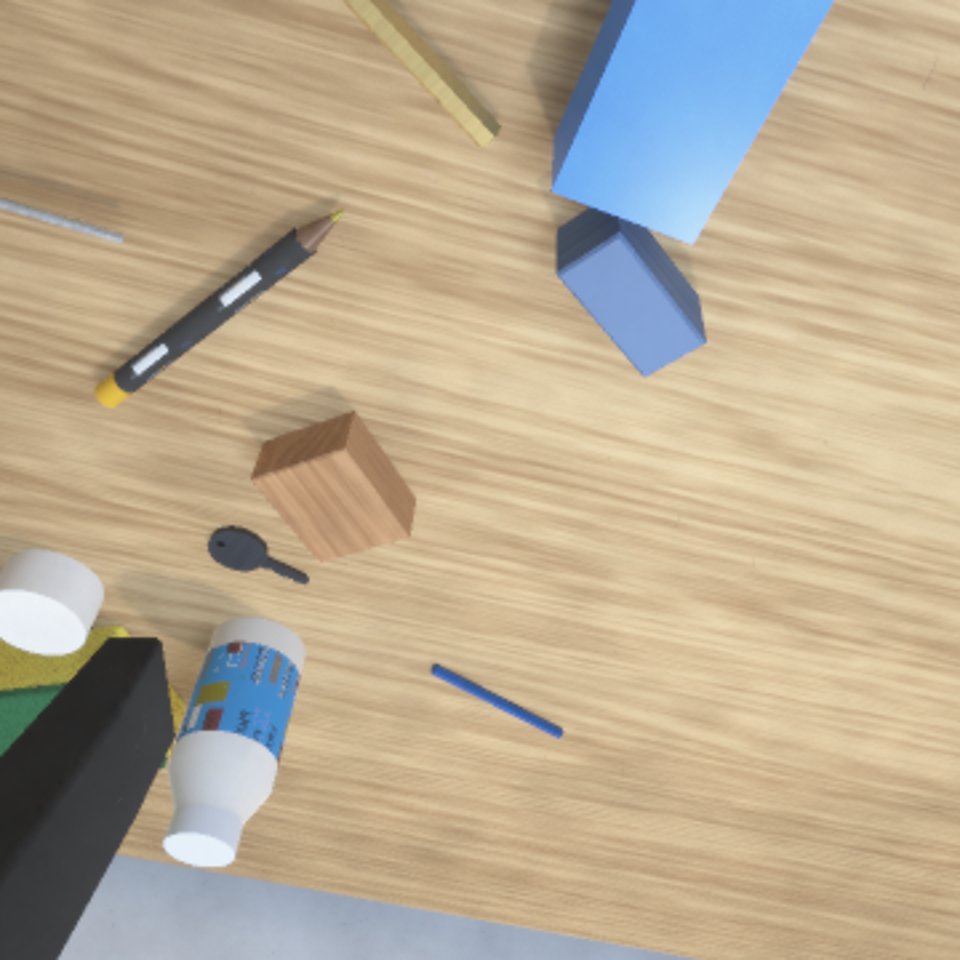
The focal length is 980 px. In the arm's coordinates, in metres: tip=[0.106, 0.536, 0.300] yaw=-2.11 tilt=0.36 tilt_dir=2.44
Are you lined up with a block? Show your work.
Block: at (676, 105)
Where the gripper would land: (574, 62)
Error right in the image ~ 0.026 m
Error up in the image ~ 0.003 m
Image right, in the arm's axes = (cos(yaw), sin(yaw)) = (cos(-2.11), sin(-2.11)) = (-0.513, -0.858)
Image up, in the arm's axes = (-sin(yaw), cos(yaw)) = (0.858, -0.513)
Move = error right * image right + error up * image up = 0.026 * (-0.513, -0.858) + 0.003 * (0.858, -0.513) = (-0.011, -0.024) m
Target = tip + move = (0.106, 0.536) + (-0.011, -0.024) = (0.095, 0.512) m
Distance to move = sqrt((-0.011)**2 + (-0.024)**2) = 0.026 m
Lined up (within 0.02 m)? 0.026 >= 0.02, so no
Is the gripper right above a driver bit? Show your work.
Driver bit: at (428, 68)
Where the gripper would land: (574, 62)
Error right in the image ~ -0.042 m
Error up in the image ~ 0.002 m
Image right, in the arm's axes = (cos(yaw), sin(yaw)) = (cos(-2.11), sin(-2.11)) = (-0.513, -0.858)
Image up, in the arm's axes = (-sin(yaw), cos(yaw)) = (0.858, -0.513)
Move = error right * image right + error up * image up = -0.042 * (-0.513, -0.858) + 0.002 * (0.858, -0.513) = (0.023, 0.035) m
Target = tip + move = (0.106, 0.536) + (0.023, 0.035) = (0.129, 0.571) m
Distance to move = sqrt(0.023**2 + 0.035**2) = 0.042 m
Lined up (within 0.02 m)? 0.042 >= 0.02, so no
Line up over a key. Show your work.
Key: at (249, 553)
Where the gripper would land: (574, 62)
Error right in the image ~ -0.132 m
Error up in the image ~ -0.215 m
Image right, in the arm's axes = (cos(yaw), sin(yaw)) = (cos(-2.11), sin(-2.11)) = (-0.513, -0.858)
Image up, in the arm's axes = (-sin(yaw), cos(yaw)) = (0.858, -0.513)
Move = error right * image right + error up * image up = -0.132 * (-0.513, -0.858) + (-0.215) * (0.858, -0.513) = (-0.117, 0.224) m
Target = tip + move = (0.106, 0.536) + (-0.117, 0.224) = (-0.011, 0.760) m
Distance to move = sqrt((-0.117)**2 + 0.224**2) = 0.253 m
Lined up before the move (within 0.02 m)? 0.253 >= 0.02, so no
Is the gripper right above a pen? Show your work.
Pen: at (217, 310)
Where the gripper would land: (574, 62)
Error right in the image ~ -0.118 m
Error up in the image ~ -0.083 m
Image right, in the arm's axes = (cos(yaw), sin(yaw)) = (cos(-2.11), sin(-2.11)) = (-0.513, -0.858)
Image up, in the arm's axes = (-sin(yaw), cos(yaw)) = (0.858, -0.513)
Move = error right * image right + error up * image up = -0.118 * (-0.513, -0.858) + (-0.083) * (0.858, -0.513) = (-0.011, 0.144) m
Target = tip + move = (0.106, 0.536) + (-0.011, 0.144) = (0.095, 0.680) m
Distance to move = sqrt((-0.011)**2 + 0.144**2) = 0.144 m
Lined up (within 0.02 m)? 0.144 >= 0.02, so no
